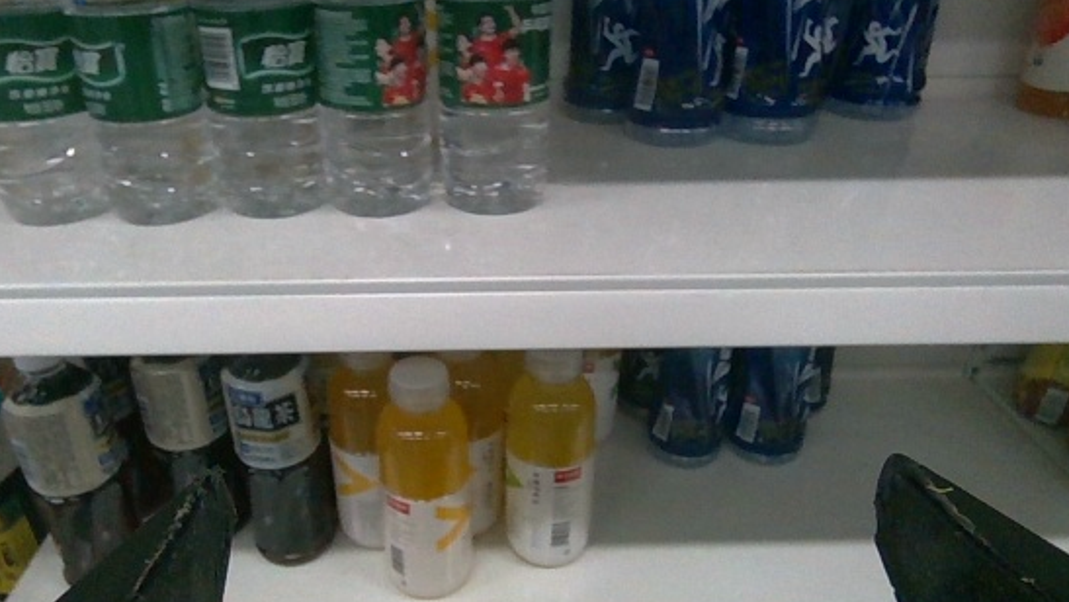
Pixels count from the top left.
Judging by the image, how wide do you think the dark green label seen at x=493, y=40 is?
My estimate is 5.9 centimeters.
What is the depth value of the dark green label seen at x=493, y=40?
About 40.5 centimeters from the camera.
